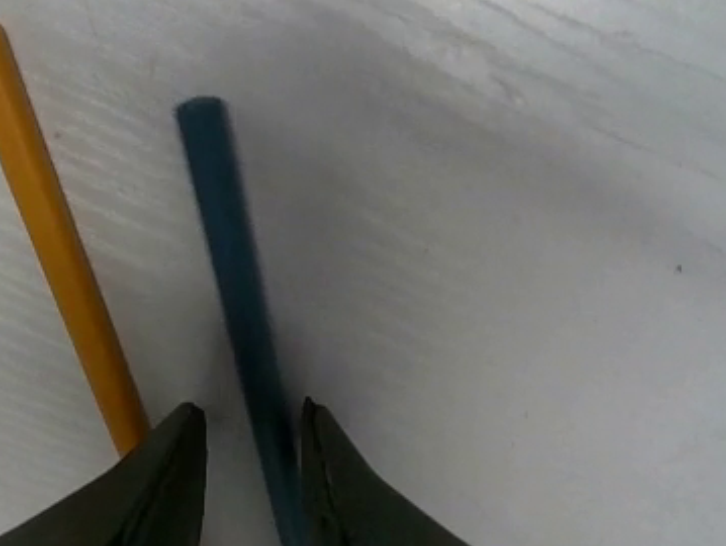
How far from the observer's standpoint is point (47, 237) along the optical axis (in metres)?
0.133

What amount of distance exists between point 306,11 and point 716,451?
0.365 feet

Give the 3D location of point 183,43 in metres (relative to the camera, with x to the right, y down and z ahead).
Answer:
(-0.029, -0.037, 0.127)

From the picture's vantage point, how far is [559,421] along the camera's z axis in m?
0.152

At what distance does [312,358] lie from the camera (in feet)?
0.476

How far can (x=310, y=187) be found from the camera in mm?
136

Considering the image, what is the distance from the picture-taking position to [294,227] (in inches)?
5.41

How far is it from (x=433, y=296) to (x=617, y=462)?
0.050 metres

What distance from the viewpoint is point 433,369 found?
0.147 metres

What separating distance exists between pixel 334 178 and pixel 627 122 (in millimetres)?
49

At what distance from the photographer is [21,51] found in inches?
4.96

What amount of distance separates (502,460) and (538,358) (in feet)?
0.072

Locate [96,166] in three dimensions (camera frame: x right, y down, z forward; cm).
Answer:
(-4.5, -1.8, 13.2)

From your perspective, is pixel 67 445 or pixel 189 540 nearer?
pixel 189 540

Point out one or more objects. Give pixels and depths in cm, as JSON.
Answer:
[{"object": "orange chopstick", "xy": [53, 241], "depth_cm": 13.4}]

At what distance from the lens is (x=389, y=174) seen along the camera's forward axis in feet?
0.446
